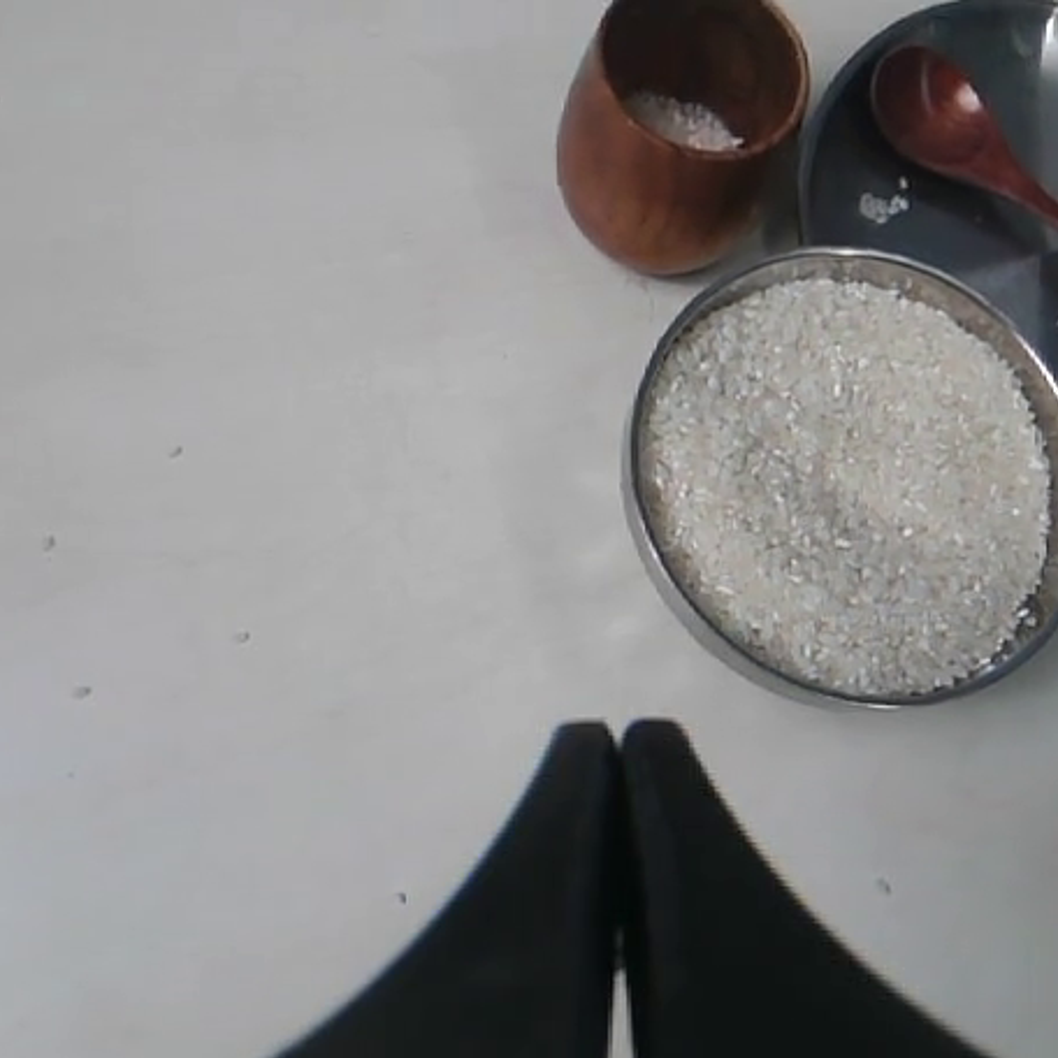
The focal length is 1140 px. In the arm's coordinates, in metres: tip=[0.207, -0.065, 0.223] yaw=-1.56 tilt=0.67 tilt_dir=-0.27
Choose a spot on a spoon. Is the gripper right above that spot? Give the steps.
Spoon: pixel (929, 110)
Where the gripper would land: (440, 824)
Error right in the image ~ 0.170 m
Error up in the image ~ 0.258 m
Image right, in the arm's axes = (cos(yaw), sin(yaw)) = (cos(-1.56), sin(-1.56)) = (0.011, -1.000)
Image up, in the arm's axes = (-sin(yaw), cos(yaw)) = (1.000, 0.011)
Move = error right * image right + error up * image up = 0.170 * (0.011, -1.000) + 0.258 * (1.000, 0.011) = (0.260, -0.167) m
Target = tip + move = (0.207, -0.065) + (0.260, -0.167) = (0.467, -0.232) m
Length of the move = sqrt(0.260**2 + (-0.167)**2) = 0.309 m
Lined up (within 0.02 m)? 0.309 >= 0.02, so no
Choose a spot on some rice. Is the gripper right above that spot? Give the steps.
Rice: pixel (843, 458)
Where the gripper would land: (440, 824)
Error right in the image ~ 0.110 m
Error up in the image ~ 0.105 m
Image right, in the arm's axes = (cos(yaw), sin(yaw)) = (cos(-1.56), sin(-1.56)) = (0.011, -1.000)
Image up, in the arm's axes = (-sin(yaw), cos(yaw)) = (1.000, 0.011)
Move = error right * image right + error up * image up = 0.110 * (0.011, -1.000) + 0.105 * (1.000, 0.011) = (0.106, -0.109) m
Target = tip + move = (0.207, -0.065) + (0.106, -0.109) = (0.313, -0.174) m
Length of the move = sqrt(0.106**2 + (-0.109)**2) = 0.152 m
Lined up (within 0.02 m)? 0.152 >= 0.02, so no
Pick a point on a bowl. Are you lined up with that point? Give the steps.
Bowl: pixel (848, 265)
Where the gripper would land: (440, 824)
Error right in the image ~ 0.112 m
Error up in the image ~ 0.165 m
Image right, in the arm's axes = (cos(yaw), sin(yaw)) = (cos(-1.56), sin(-1.56)) = (0.011, -1.000)
Image up, in the arm's axes = (-sin(yaw), cos(yaw)) = (1.000, 0.011)
Move = error right * image right + error up * image up = 0.112 * (0.011, -1.000) + 0.165 * (1.000, 0.011) = (0.166, -0.110) m
Target = tip + move = (0.207, -0.065) + (0.166, -0.110) = (0.373, -0.175) m
Length of the move = sqrt(0.166**2 + (-0.110)**2) = 0.199 m
Lined up (within 0.02 m)? 0.199 >= 0.02, so no
